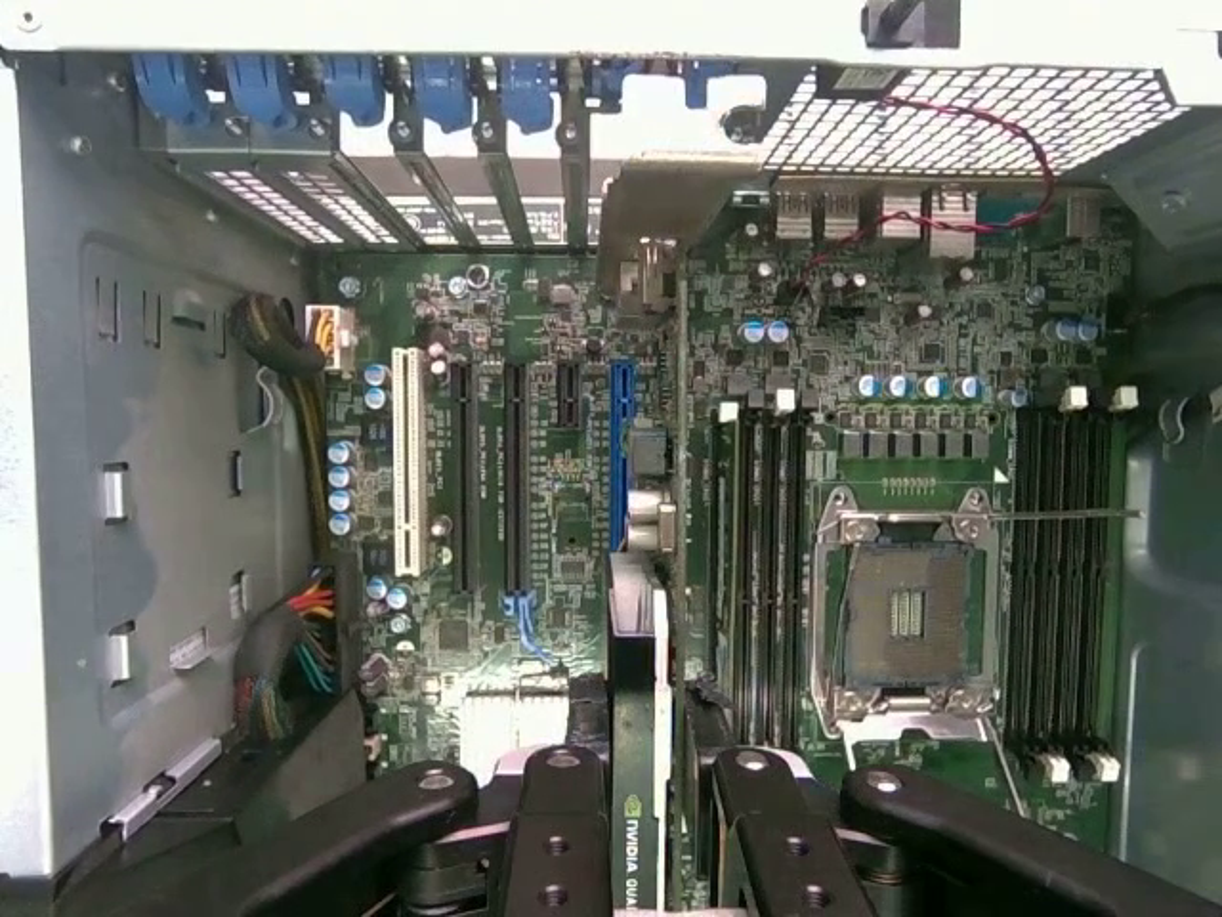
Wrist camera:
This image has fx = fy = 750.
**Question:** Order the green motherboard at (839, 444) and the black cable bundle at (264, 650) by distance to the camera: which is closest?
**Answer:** black cable bundle

